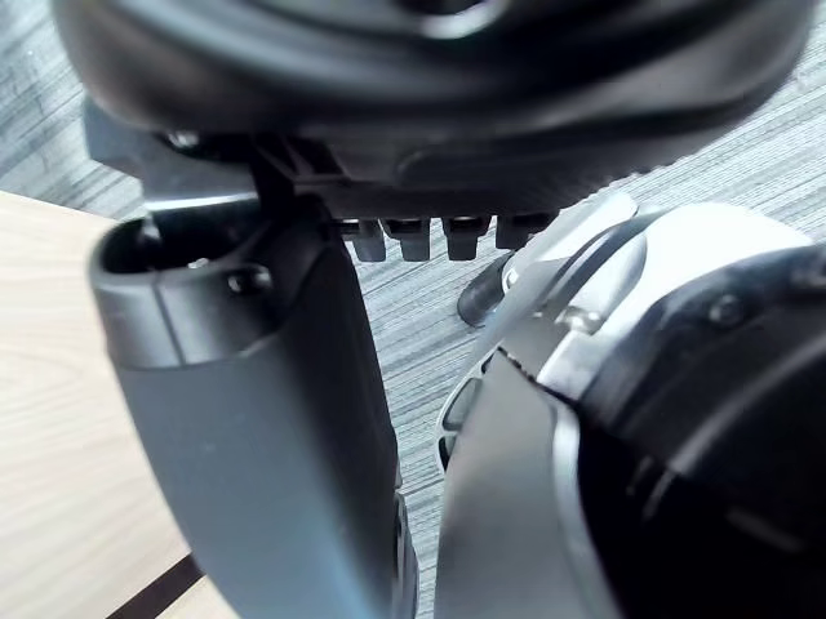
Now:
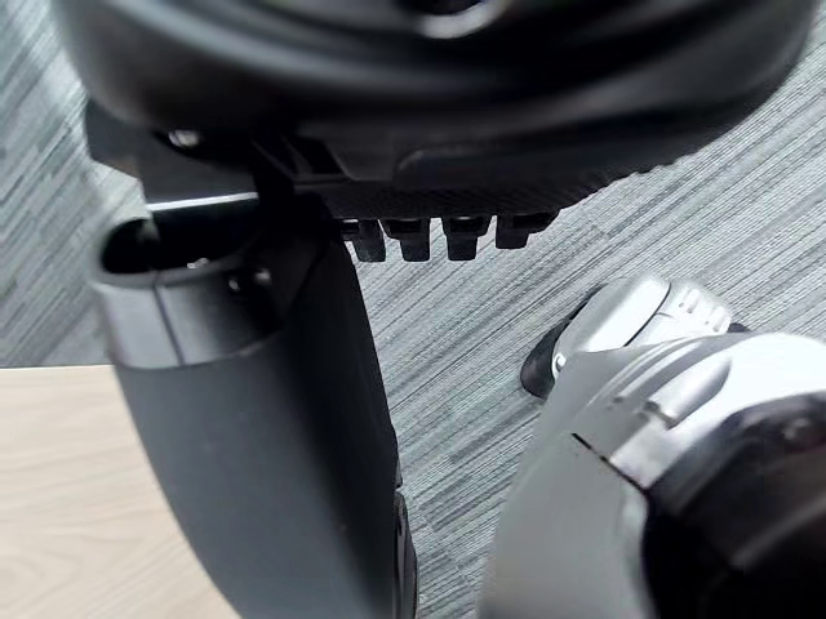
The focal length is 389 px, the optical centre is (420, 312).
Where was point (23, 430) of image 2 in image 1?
out of view
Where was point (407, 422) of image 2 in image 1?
hidden
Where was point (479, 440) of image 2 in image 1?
[403, 355]
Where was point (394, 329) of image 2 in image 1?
hidden
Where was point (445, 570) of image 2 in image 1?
hidden
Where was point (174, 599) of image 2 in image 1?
[48, 445]
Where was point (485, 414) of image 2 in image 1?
[414, 331]
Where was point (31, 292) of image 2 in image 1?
out of view
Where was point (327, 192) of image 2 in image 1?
on the gripper
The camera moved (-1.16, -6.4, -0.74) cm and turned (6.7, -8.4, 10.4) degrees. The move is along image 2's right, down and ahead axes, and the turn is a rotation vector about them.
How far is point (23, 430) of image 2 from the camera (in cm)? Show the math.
Same point in image 1: out of view, so can't triangulate
Depth ≈ 35.2 cm
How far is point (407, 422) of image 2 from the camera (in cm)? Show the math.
Same point in image 1: hidden, so can't triangulate
Depth ≈ 62.5 cm
